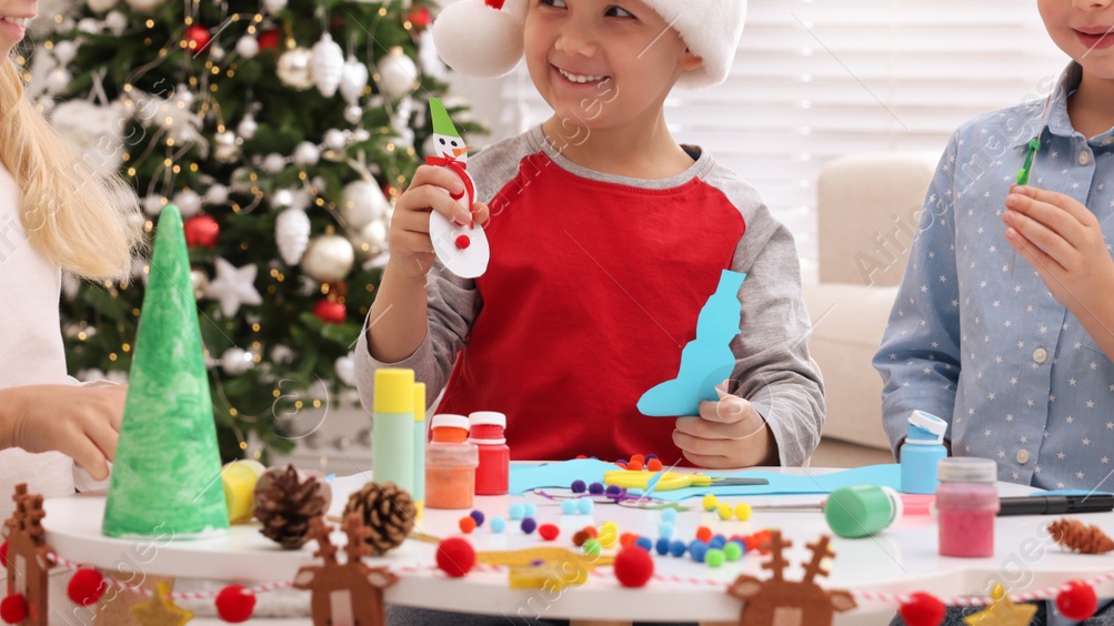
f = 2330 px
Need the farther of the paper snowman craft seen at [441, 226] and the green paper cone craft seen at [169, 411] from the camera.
The paper snowman craft
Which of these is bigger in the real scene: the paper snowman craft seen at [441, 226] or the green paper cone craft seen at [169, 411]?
The green paper cone craft
